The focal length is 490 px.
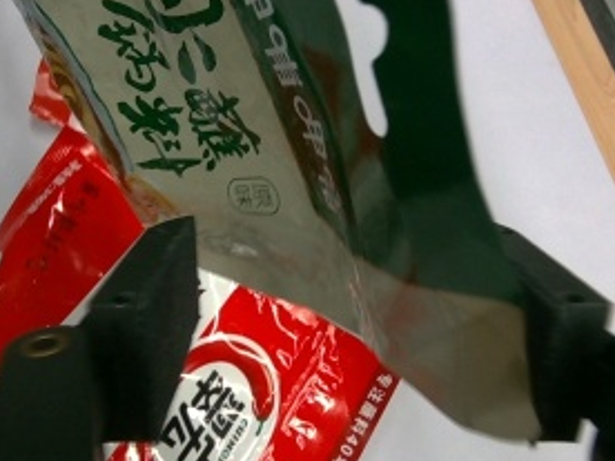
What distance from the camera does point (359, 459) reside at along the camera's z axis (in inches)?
10.23

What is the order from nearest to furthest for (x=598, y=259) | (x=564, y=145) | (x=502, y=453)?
(x=502, y=453)
(x=598, y=259)
(x=564, y=145)

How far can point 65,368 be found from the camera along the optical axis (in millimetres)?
60

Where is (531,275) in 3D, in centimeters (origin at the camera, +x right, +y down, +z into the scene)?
(3.6, 0.7, 7.9)

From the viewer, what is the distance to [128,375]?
0.227 ft

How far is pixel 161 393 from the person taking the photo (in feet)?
0.245

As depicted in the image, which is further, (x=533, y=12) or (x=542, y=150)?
(x=533, y=12)

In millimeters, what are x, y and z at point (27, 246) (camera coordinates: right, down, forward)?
(-131, 7, 221)

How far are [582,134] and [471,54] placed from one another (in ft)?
0.355

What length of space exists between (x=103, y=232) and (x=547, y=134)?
1.066 ft

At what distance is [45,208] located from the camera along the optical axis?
0.758 ft

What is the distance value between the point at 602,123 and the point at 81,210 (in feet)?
1.391

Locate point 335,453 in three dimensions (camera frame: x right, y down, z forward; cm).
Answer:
(1.4, 11.2, 24.5)

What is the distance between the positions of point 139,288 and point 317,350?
0.203 m

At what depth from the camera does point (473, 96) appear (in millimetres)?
366

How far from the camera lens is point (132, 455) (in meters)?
0.224

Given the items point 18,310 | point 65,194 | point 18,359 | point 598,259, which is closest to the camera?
point 18,359

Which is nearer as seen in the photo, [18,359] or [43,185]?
[18,359]

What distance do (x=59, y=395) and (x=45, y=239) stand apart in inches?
7.67

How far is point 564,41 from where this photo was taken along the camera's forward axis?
0.446m

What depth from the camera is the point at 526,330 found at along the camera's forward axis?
0.077 metres

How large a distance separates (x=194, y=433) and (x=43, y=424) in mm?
201

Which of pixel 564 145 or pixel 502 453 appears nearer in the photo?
pixel 502 453
